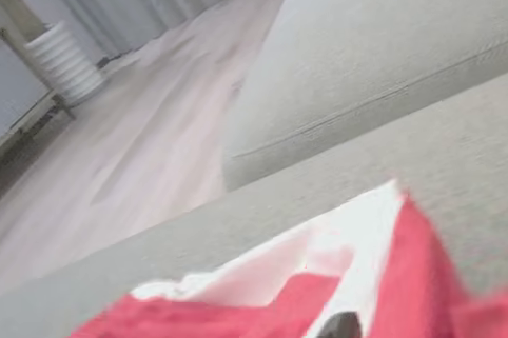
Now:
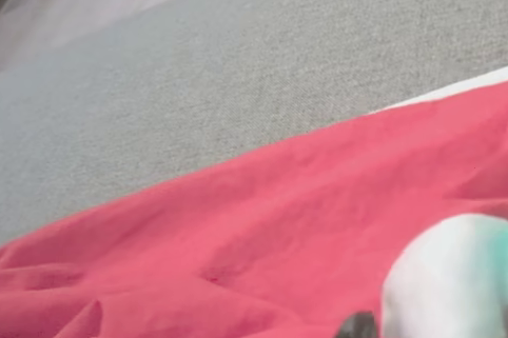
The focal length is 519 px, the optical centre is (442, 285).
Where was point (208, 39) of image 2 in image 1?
[103, 291]
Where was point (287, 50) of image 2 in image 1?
hidden
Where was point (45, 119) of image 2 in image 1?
out of view
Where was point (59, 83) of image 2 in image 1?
out of view
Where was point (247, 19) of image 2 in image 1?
[136, 271]
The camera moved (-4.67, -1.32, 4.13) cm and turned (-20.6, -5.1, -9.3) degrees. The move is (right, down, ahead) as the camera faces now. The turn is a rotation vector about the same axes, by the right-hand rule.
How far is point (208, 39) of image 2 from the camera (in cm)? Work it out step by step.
In image 1: (103, 291)
Lens distortion: small
Without the rotation = (103, 291) rotated by (20.6, 5.1, 9.3) degrees = (161, 48)
Shift in x = 161 - 208 = -47 px
Pixels from centre = 161 - 442 = -281 px
Depth = (focal length * move right - pixels from centre * move ahead) / shift = (519 * (-4.67) - (-281) * 4.13) / (-47) = (-2423.73 - (-1160.53)) / (-47) = -1263.2 / (-47) = 26.9 cm
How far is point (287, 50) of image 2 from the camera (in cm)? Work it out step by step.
In image 1: hidden, so can't triangulate
Estimated depth: about 22.2 cm
